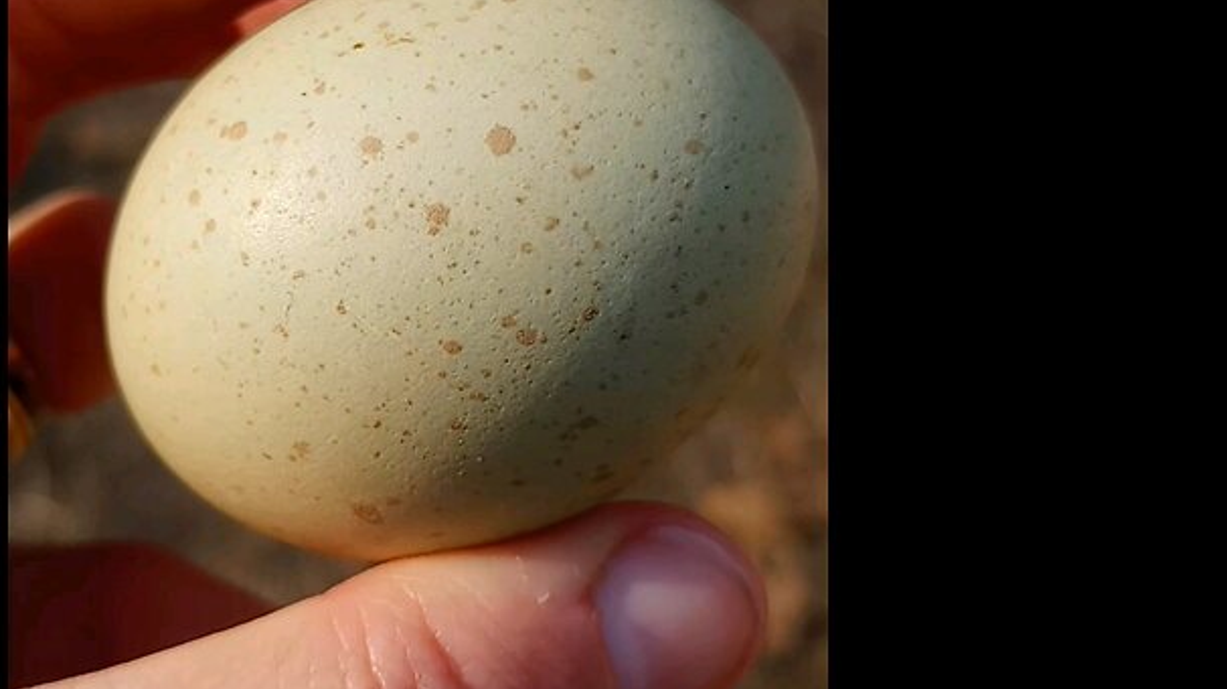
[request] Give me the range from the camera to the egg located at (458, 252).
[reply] 14.0 cm
